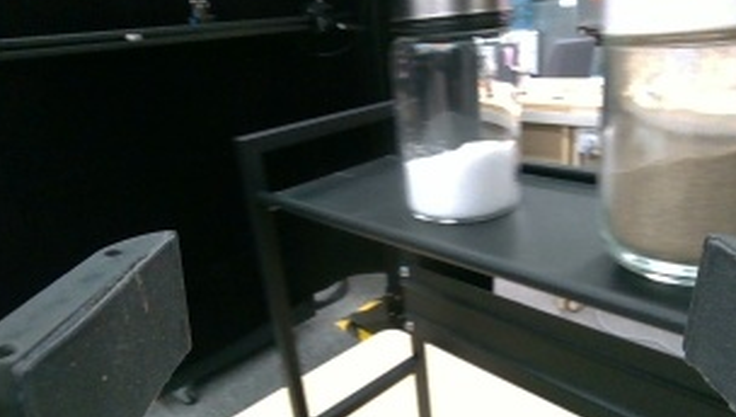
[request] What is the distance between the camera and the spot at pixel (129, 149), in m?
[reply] 1.235
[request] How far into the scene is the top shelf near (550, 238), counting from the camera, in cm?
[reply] 20.6
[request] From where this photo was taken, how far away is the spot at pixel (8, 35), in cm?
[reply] 102.9
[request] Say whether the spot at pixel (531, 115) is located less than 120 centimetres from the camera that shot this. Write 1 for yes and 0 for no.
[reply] 0
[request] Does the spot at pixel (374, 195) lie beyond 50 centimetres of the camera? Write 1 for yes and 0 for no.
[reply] 0
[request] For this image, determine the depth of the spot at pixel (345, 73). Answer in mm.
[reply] 1578
